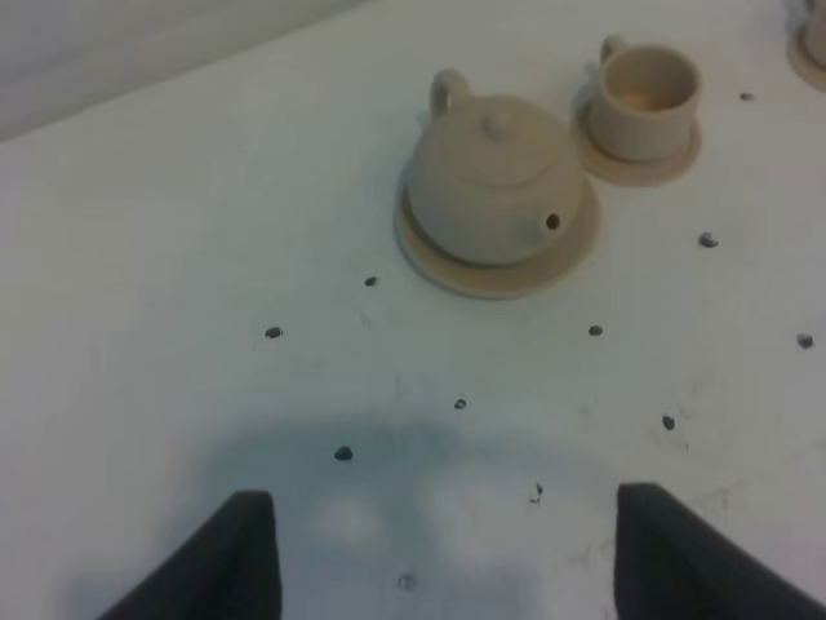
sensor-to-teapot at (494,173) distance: 359mm.
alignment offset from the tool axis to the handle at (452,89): Right by 14mm; up by 25mm.
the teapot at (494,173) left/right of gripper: Right.
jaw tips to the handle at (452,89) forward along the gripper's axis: 310mm.
